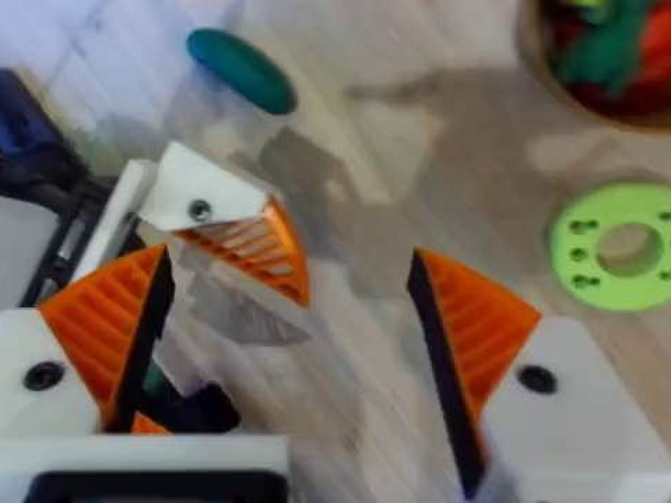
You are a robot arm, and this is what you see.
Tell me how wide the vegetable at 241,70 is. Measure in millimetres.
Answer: It measures about 33 mm.
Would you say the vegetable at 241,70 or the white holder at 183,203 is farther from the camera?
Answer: It's the vegetable.
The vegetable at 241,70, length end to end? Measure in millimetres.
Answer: Probably 91 mm.
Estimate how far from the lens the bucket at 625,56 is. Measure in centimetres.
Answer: The camera is 25 cm from the bucket at 625,56.
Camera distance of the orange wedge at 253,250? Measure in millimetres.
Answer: Roughly 254 mm.
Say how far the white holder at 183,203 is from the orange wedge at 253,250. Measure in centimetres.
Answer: About 4 cm, straight-line.
